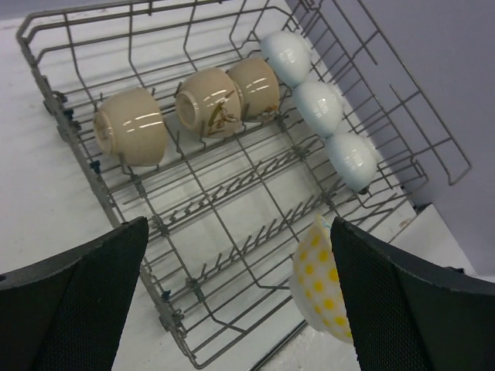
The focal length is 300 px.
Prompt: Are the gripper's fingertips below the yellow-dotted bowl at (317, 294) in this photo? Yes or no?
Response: No

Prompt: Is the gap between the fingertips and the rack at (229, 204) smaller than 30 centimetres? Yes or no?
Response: No

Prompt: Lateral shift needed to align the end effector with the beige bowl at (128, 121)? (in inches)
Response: Left: 6.0 inches

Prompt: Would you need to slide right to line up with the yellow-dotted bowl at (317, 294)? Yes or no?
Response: Yes

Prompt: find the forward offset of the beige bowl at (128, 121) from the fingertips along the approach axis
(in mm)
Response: About 245 millimetres

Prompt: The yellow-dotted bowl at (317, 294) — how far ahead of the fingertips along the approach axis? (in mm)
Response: About 11 millimetres

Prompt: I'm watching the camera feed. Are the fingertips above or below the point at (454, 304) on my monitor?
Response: Above

